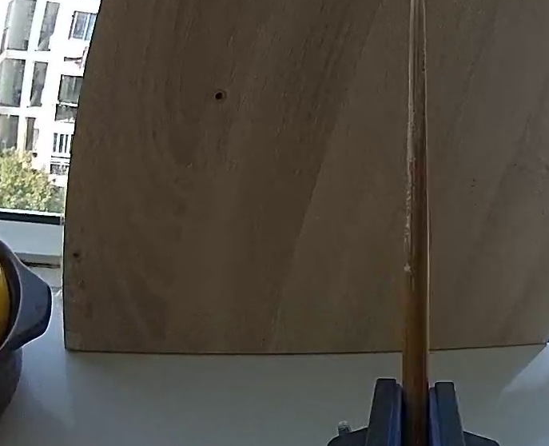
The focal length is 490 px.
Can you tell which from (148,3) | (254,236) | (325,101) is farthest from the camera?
(254,236)

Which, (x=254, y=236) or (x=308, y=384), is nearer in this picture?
(x=254, y=236)

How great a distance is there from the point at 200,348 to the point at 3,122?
0.873 feet

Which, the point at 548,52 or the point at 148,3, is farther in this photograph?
the point at 548,52

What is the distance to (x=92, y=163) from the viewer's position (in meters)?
0.302

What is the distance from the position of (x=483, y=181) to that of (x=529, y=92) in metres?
0.087

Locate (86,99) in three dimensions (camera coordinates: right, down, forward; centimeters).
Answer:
(-11.9, -7.6, 28.4)

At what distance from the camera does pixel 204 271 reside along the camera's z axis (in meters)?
0.362

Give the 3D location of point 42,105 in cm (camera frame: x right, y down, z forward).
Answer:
(-20.9, -10.3, 39.3)

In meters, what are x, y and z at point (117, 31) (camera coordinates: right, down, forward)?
(-0.099, -0.112, 0.270)

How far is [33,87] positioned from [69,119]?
0.152 ft

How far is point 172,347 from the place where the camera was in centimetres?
38.4

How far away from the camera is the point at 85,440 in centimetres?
29.9

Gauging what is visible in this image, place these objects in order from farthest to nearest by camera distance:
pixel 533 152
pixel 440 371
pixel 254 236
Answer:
pixel 440 371 > pixel 533 152 > pixel 254 236

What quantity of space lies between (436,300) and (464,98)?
196mm

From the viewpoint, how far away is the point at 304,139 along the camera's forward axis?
1.099 ft

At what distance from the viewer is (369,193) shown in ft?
1.209

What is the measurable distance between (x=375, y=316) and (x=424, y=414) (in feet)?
1.093

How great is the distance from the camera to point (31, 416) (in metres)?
0.300

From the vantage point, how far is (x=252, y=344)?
0.406 meters

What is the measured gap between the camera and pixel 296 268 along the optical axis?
382mm

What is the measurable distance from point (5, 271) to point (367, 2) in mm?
295

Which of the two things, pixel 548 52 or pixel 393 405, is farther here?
pixel 548 52
